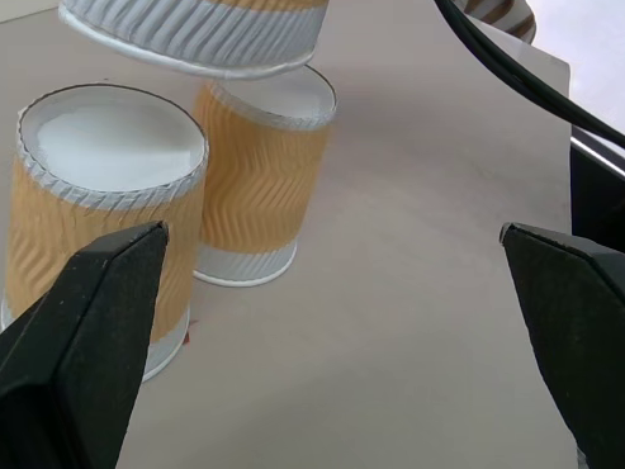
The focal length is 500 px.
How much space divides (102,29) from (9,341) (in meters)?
0.085

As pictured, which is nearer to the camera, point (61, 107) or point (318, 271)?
point (61, 107)

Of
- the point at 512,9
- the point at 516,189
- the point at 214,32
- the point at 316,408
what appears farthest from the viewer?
the point at 512,9

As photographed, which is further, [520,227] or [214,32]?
[214,32]

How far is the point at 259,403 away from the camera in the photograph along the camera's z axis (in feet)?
0.600

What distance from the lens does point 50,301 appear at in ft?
0.223

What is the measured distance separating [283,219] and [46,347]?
5.94 inches

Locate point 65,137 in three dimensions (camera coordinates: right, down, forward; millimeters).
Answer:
(-67, -26, 131)

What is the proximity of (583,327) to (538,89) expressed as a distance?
197 mm

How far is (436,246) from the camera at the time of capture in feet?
0.928

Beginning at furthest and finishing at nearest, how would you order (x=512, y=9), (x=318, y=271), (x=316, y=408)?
(x=512, y=9)
(x=318, y=271)
(x=316, y=408)

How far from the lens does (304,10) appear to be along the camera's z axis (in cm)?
13.5

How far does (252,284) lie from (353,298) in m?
0.048

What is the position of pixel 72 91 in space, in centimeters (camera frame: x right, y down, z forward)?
(-7.1, -4.2, 14.2)

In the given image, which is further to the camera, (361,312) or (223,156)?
(361,312)

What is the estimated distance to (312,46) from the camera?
150 millimetres

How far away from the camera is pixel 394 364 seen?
21.6 centimetres

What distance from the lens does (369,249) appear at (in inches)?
10.35

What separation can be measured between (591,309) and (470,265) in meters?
0.209

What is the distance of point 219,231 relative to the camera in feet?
0.649

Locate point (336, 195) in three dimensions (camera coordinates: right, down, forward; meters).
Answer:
(0.013, -0.023, 0.286)

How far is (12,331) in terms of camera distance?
6.5cm

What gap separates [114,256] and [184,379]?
11.4 cm
